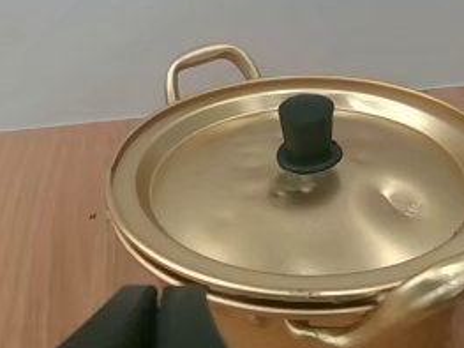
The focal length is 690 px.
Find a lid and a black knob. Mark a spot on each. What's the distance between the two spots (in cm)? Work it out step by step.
Lid: at (323, 189), depth ≈ 27.1 cm
Black knob: at (307, 151), depth ≈ 27.9 cm
Offset in the image plane ≈ 1.6 cm
Depth offset = 27.9 - 27.1 = 0.8 cm
Distance = √(offset in the image plane² + depth offset²) = √(1.6² + 0.8²) = 1.8 cm
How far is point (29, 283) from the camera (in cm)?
34.8
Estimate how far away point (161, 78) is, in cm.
48.4
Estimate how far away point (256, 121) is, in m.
0.335
